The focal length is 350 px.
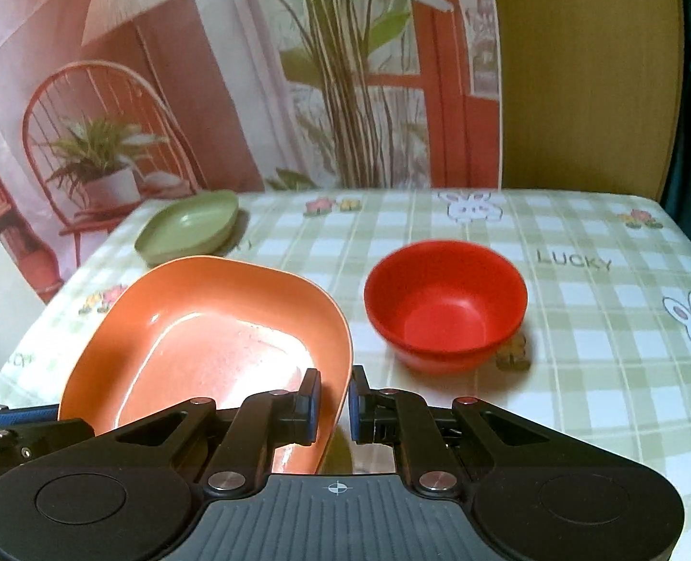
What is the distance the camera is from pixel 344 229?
0.44m

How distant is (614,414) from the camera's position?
204 millimetres

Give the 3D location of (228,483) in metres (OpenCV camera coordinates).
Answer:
(-0.020, 0.035, 0.053)

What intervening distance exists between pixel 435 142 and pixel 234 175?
0.35 metres

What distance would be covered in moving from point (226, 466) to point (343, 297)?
289 mm

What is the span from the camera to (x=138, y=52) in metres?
0.42

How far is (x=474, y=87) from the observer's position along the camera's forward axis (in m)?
0.42

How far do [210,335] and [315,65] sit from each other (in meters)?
0.42

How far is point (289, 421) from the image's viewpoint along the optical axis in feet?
0.29

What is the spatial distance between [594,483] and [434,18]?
498 millimetres

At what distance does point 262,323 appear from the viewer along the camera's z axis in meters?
0.19

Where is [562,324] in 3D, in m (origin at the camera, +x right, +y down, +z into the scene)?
(0.193, 0.037, 0.277)

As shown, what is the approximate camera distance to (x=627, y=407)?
20.4 centimetres

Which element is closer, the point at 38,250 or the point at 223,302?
the point at 223,302

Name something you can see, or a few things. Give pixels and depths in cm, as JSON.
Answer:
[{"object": "checked tablecloth", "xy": [614, 340], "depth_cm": 25.2}, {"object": "red round plastic bowl", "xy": [446, 302], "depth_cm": 30.1}, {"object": "orange rounded-square plastic plate", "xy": [206, 340], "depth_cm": 18.3}]

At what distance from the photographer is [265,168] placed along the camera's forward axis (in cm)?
58.8

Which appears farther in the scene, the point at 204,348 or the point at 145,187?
the point at 145,187

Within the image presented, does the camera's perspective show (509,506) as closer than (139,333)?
Yes
